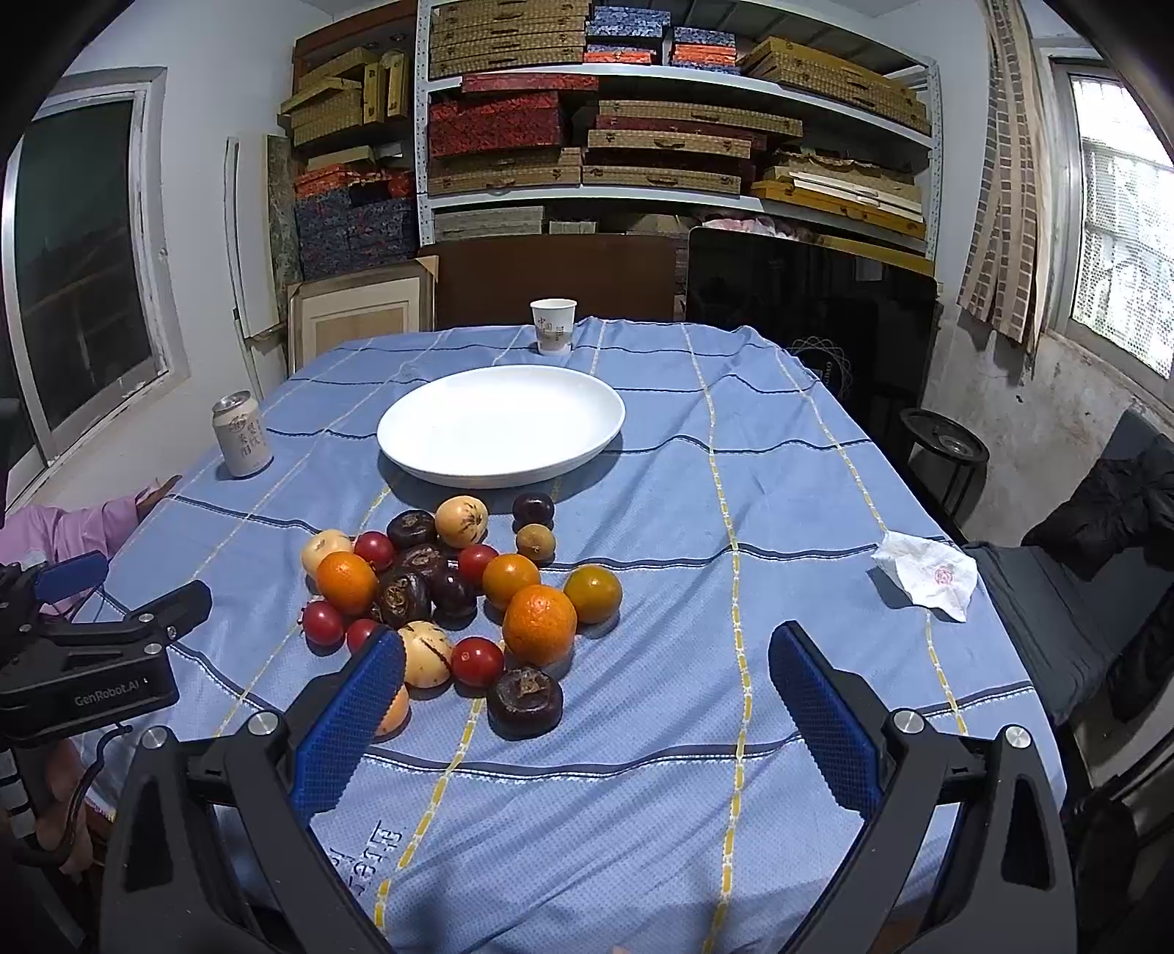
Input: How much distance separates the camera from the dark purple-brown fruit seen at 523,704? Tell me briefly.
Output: Estimated at 21.7cm.
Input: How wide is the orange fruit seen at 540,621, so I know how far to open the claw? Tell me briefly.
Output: Looks like 4.0cm.
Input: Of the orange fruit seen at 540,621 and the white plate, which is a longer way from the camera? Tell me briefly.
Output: The farther one is the white plate.
